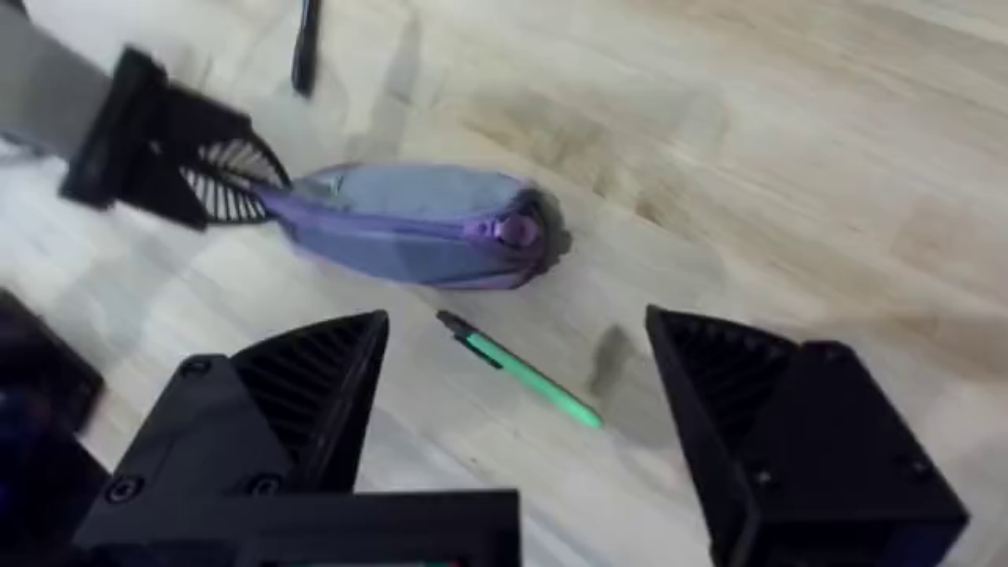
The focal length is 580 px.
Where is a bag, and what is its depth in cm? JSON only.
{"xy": [435, 226], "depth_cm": 35.4}
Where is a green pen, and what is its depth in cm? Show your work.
Location: (495, 355)
Opposite edges: (436, 314), (599, 426)
Size in pixels = √((599 - 436)² + (426 - 314)²) = 198 px
Real size ≈ 14.6 cm
Depth = focal length × real size / size in pixels = 580 × 14.6 / 198 = 42.8 cm
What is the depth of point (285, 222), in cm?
41.1
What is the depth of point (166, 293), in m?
0.551
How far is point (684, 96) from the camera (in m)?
0.399
